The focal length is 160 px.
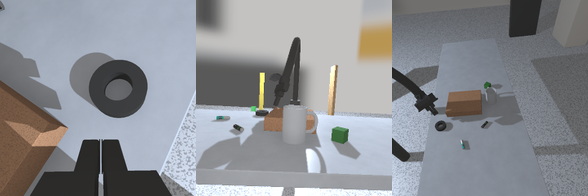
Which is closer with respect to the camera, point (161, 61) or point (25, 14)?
point (161, 61)

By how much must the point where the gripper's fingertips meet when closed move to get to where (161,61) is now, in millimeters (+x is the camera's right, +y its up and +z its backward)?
(73, 83, -61)

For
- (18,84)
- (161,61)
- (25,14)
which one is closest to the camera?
(161,61)

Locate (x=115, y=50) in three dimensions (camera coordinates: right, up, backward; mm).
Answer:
(22, 60, -198)

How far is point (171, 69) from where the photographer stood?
175 millimetres

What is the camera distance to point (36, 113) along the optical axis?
0.147 m

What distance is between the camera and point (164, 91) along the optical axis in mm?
170

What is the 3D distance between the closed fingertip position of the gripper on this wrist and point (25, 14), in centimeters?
24.3

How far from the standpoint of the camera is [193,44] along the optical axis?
178mm

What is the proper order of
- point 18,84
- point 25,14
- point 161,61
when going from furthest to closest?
point 25,14 > point 18,84 > point 161,61

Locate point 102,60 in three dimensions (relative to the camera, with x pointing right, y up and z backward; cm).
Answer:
(0.6, 4.7, -19.7)

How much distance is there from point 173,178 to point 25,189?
76.6 centimetres

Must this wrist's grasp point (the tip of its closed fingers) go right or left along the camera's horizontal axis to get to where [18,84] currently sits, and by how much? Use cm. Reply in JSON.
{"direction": "left", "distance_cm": 10.8}

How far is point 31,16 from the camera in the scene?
0.246 metres

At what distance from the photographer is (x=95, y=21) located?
0.218m

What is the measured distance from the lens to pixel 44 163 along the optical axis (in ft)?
0.566

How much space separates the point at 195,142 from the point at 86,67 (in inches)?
30.94

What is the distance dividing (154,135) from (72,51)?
147 millimetres

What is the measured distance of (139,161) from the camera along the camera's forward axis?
0.155 meters

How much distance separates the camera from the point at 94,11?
8.78 inches

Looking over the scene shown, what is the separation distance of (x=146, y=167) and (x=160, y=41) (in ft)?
0.477

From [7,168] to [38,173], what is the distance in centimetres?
4.5

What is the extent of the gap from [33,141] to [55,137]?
0.099ft

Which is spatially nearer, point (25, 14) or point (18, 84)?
point (18, 84)

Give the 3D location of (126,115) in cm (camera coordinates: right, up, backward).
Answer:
(3.1, -1.9, -16.5)
